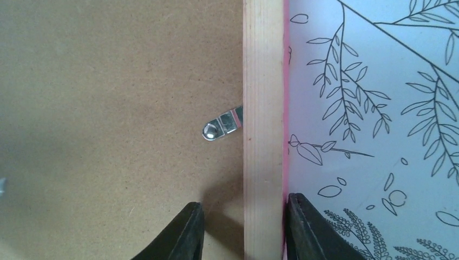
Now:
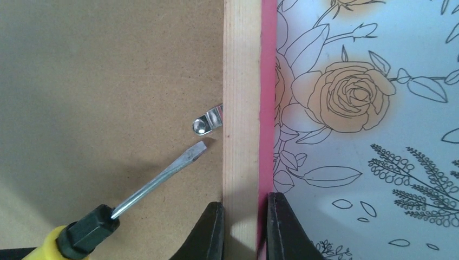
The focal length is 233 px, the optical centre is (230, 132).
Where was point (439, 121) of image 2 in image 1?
[317, 179]
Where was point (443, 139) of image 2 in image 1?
[318, 193]
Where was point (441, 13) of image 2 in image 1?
[320, 96]
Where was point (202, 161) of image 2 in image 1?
moved
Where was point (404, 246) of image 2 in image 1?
out of view
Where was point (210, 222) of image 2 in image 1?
on the gripper
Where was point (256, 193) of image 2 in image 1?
moved
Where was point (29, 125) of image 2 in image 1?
out of view
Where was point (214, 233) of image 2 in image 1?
on the gripper
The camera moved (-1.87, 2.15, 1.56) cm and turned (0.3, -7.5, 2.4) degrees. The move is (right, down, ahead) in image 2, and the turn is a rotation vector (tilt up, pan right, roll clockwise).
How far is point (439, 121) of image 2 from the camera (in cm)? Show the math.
In image 1: (317, 179)
Lens distortion: small
Without the rotation = (317, 179) rotated by (-0.3, 7.5, -2.4) degrees = (356, 179)
Disparity in x = 356 − 439 = -83 px
Pixels from centre = 356 − 230 = 126 px
Depth = (focal length × move right − pixels from centre × move ahead) ÷ disparity = (233 × (-1.87) − 126 × 1.56) ÷ (-83) = (-435.71 − 196.56) ÷ (-83) = -632.27 ÷ (-83) = 7.6 cm
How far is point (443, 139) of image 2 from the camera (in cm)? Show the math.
In image 1: (318, 193)
Lens distortion: small
Without the rotation = (318, 193) rotated by (-0.3, 7.5, -2.4) degrees = (358, 194)
Disparity in x = 358 − 443 = -85 px
Pixels from centre = 358 − 230 = 128 px
Depth = (focal length × move right − pixels from centre × move ahead) ÷ disparity = (233 × (-1.87) − 128 × 1.56) ÷ (-85) = (-435.71 − 199.68) ÷ (-85) = -635.39 ÷ (-85) = 7.5 cm
